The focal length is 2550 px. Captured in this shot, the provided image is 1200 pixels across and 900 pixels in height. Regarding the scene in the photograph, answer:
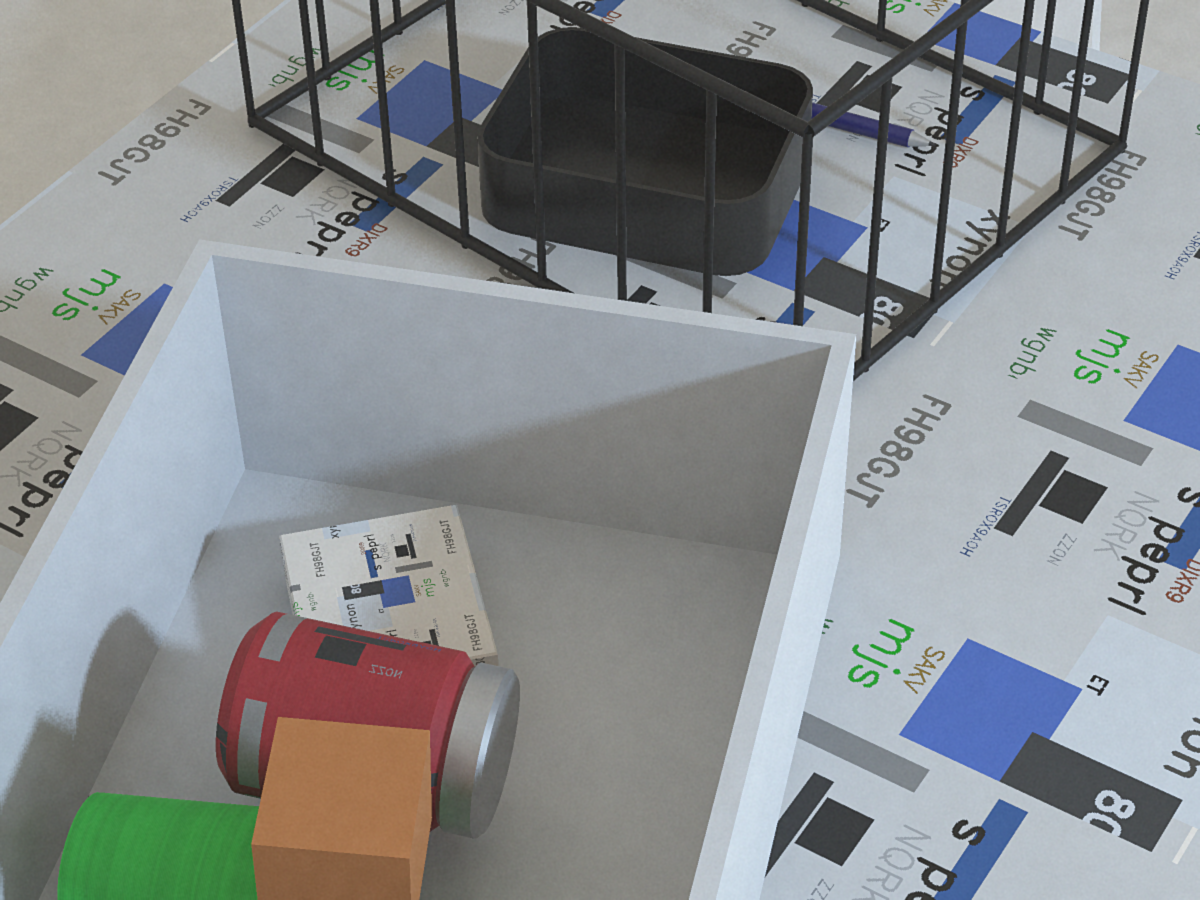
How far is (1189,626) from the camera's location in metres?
1.007

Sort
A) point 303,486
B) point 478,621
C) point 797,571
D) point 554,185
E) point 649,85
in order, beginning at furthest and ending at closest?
1. point 649,85
2. point 554,185
3. point 303,486
4. point 478,621
5. point 797,571

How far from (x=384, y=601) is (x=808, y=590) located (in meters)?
0.169

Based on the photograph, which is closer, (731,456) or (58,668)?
(58,668)

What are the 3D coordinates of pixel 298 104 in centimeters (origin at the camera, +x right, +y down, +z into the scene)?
(-14.9, -17.1, 126.3)

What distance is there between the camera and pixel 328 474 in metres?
1.064

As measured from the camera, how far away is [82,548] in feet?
2.973

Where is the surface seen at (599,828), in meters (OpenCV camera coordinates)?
(0.000, 0.139, 0.936)

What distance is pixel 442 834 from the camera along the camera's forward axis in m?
0.935

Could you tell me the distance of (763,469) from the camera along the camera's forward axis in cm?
100.3

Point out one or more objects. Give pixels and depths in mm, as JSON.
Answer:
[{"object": "jar", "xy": [377, 694], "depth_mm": 874}, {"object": "block", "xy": [343, 812], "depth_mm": 797}]

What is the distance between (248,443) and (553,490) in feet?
0.430

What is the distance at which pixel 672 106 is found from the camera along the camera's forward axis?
4.087 feet

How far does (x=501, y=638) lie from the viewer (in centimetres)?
100.3

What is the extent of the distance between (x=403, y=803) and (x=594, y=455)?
0.252m

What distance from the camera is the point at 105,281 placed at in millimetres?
1168

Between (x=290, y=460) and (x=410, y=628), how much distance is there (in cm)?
12.6

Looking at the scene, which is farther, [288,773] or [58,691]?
[58,691]
